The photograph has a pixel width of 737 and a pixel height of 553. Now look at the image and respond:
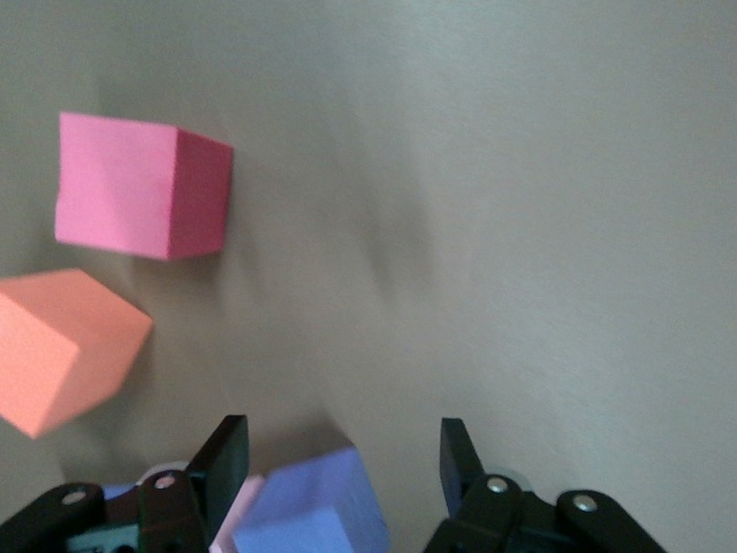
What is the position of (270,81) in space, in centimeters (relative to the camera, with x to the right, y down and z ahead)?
(-5.7, -11.1, 24.7)

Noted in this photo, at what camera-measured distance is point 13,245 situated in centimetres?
28.4

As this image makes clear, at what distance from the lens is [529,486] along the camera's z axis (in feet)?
0.856

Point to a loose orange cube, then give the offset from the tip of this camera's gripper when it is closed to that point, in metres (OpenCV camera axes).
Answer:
[63, 347], offset (-0.143, -0.029, 0.056)

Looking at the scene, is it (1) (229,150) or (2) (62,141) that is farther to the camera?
(1) (229,150)

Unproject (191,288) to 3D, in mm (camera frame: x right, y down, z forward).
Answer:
(-110, 4, 271)

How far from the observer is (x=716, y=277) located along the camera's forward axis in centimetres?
23.2

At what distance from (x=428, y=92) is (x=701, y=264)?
16.9 cm

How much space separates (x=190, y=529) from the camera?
8.7 cm

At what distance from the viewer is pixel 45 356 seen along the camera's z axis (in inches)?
8.73

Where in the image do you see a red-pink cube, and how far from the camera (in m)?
(139, 190), 0.203 m

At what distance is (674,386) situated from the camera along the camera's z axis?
0.243 metres

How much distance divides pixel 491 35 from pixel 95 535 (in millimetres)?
257

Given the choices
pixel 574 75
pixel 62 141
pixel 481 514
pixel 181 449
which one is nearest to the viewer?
pixel 481 514

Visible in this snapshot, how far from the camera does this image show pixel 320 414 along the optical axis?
10.69 inches

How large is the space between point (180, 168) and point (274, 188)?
0.199 ft

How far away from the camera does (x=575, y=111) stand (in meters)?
0.229

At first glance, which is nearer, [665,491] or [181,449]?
[665,491]

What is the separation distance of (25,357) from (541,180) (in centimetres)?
28.1
